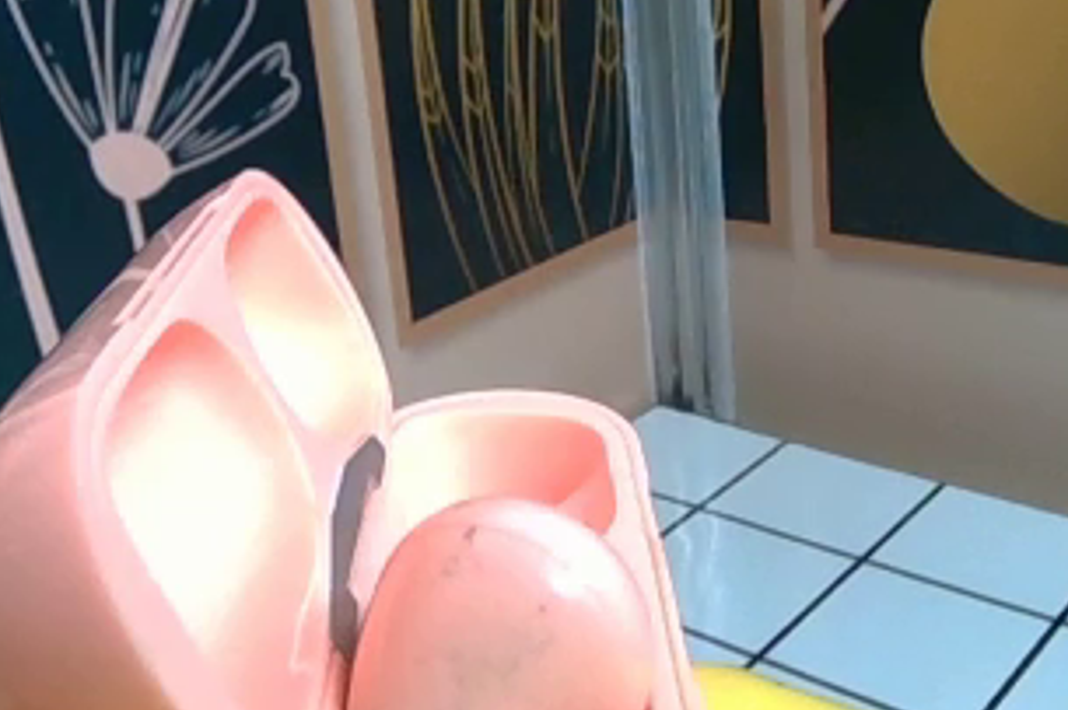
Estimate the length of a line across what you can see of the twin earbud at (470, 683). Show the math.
True span ≈ 1.6 cm
Opposite edges: (350, 670), (646, 703)
Apparent span = sqrt((646 - 350)^2 + (703 - 670)^2) = 298 px
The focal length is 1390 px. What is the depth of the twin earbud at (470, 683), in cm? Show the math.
Distance = focal length * true span / apparent span = 1390 * 1.6 / 298 = 7.5 cm
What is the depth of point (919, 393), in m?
0.853
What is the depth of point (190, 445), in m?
0.075
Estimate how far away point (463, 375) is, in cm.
81.1
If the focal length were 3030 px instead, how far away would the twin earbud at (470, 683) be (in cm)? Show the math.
Distance = focal length * true span / apparent span = 3030 * 1.6 / 298 = 16.3 cm
